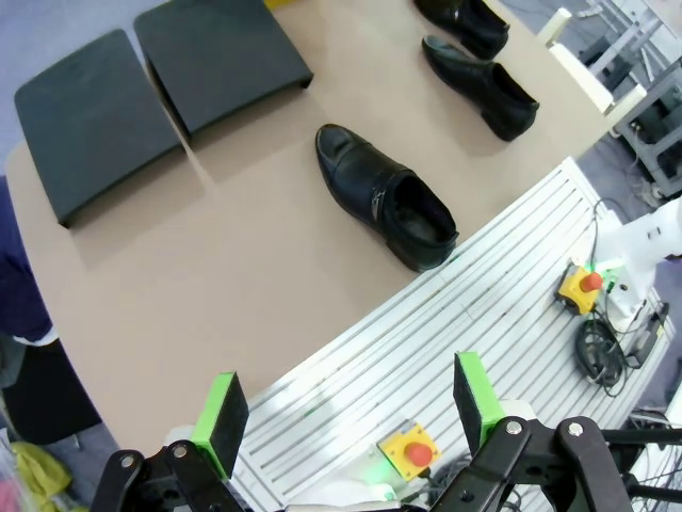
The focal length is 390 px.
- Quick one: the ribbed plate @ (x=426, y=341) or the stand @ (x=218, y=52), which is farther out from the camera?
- The ribbed plate
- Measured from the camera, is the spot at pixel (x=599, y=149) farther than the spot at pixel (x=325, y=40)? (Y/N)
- Y
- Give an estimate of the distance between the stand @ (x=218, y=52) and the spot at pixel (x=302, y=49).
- 0.188 m
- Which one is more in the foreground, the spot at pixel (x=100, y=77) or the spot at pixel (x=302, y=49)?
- The spot at pixel (x=100, y=77)
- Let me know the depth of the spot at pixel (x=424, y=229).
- 0.545 m
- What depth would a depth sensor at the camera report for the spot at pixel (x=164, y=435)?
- 0.444 m
